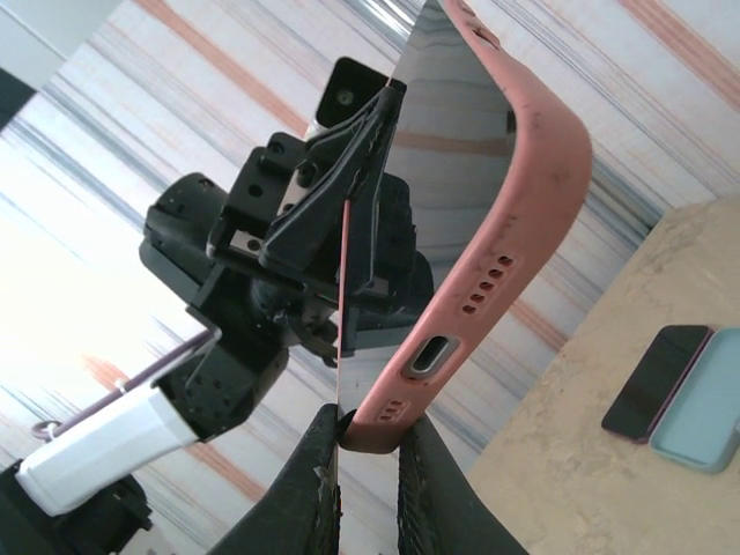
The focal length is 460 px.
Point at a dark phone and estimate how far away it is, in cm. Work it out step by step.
Pixel: (638, 407)
Opposite edges: (621, 435), (688, 325)
Span in pixels = sqrt((688 - 621)^2 + (435 - 325)^2) = 129 px
Real span ≈ 14.6 cm
Distance = focal length * real span / span in pixels = 460 * 14.6 / 129 = 52.1 cm
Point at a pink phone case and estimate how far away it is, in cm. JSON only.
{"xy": [530, 219], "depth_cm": 6.3}
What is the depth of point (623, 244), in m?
0.798
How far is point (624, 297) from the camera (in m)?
0.671
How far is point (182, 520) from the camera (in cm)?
74.8
